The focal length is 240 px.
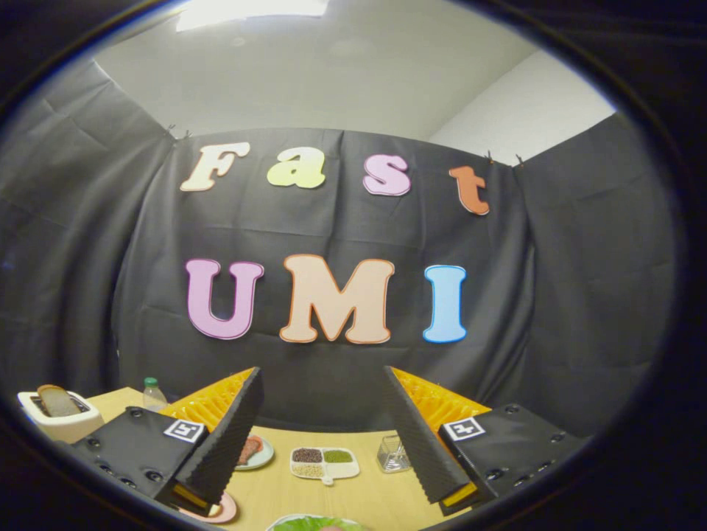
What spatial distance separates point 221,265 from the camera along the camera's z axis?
765mm

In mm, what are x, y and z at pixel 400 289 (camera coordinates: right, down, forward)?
(159, 91, 801)

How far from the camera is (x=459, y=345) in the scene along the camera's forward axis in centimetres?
74.7

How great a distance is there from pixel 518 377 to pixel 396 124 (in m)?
2.678

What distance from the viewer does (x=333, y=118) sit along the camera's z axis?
80.20 inches

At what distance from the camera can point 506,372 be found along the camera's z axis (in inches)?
29.27

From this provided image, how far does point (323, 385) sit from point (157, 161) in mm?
1356

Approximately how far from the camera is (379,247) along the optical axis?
2.728 feet

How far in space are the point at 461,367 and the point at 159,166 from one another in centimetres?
164.2

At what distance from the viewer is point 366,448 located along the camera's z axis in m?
0.491

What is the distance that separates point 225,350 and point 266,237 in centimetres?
47.7

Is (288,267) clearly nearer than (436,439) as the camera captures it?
No

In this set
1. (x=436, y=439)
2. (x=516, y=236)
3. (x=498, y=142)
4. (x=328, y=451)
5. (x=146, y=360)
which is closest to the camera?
(x=436, y=439)

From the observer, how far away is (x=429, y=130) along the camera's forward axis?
2210mm

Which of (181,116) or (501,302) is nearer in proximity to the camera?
(501,302)

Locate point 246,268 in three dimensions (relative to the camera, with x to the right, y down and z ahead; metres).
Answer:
(-0.365, 0.011, 0.769)

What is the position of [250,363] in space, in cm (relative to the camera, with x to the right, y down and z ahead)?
(-33.6, 37.6, 68.9)

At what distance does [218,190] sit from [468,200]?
3.503ft

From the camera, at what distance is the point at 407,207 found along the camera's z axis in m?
0.893

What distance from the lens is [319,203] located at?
86.2cm

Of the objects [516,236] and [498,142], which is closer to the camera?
[516,236]

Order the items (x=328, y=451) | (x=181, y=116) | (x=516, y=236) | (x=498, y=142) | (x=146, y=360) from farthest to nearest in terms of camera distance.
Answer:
(x=181, y=116) > (x=498, y=142) > (x=516, y=236) > (x=146, y=360) > (x=328, y=451)

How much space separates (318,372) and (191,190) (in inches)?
38.84
